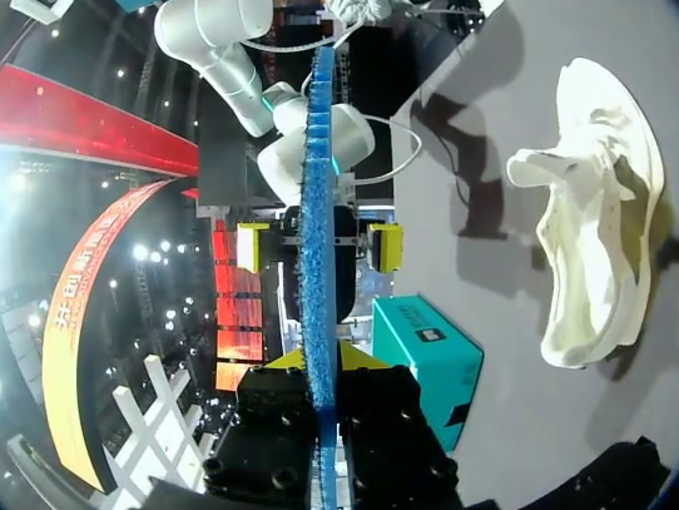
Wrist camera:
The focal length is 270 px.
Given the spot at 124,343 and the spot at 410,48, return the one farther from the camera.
the spot at 124,343
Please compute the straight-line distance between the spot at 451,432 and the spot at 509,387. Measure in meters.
0.2 m
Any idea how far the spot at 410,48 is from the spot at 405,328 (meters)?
2.6 m
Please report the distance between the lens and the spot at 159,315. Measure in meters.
5.1 m
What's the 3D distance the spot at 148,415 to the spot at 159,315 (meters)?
2.4 m
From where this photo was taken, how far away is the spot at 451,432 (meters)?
0.4 m
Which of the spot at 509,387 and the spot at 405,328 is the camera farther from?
the spot at 405,328
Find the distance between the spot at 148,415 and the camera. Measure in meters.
3.6 m
